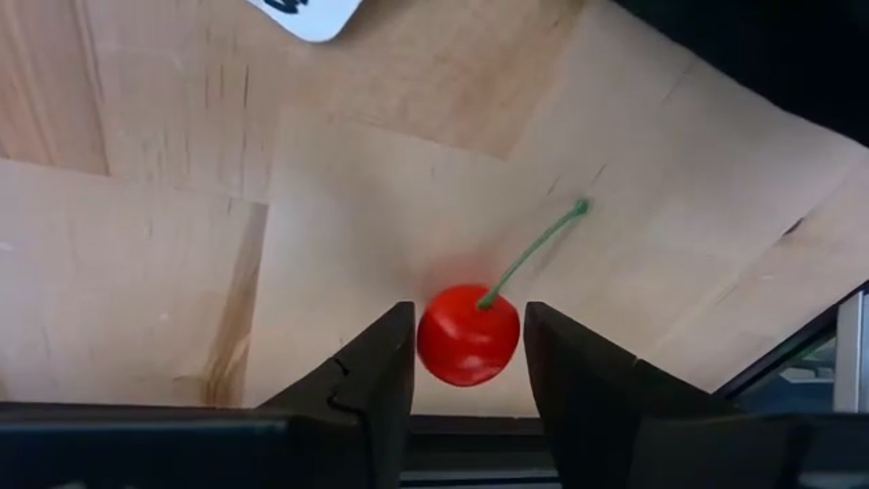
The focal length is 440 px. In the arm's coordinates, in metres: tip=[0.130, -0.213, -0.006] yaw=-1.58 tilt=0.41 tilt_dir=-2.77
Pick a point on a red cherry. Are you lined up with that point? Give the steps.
Red cherry: pixel (469, 334)
Spot straight below the gripper: (477, 324)
Error right in the picture: about -0.004 m
Error up in the picture: about 0.007 m (as if seen from straight overhead; perspective puts the point's pixel below the landing spot)
Picture right, in the arm's axes = (cos(yaw), sin(yaw)) = (cos(-1.58), sin(-1.58)) = (-0.009, -1.000)
Picture up, in the arm's axes = (-sin(yaw), cos(yaw)) = (1.000, -0.009)
Move = error right * picture right + error up * picture up = -0.004 * (-0.009, -1.000) + 0.007 * (1.000, -0.009) = (0.007, 0.004) m
Target = tip + move = (0.130, -0.213) + (0.007, 0.004) = (0.137, -0.209) m
Length of the move = sqrt(0.007^2 + 0.004^2) = 0.008 m
Lined up (within 0.02 m)? 0.008 < 0.02, so yes
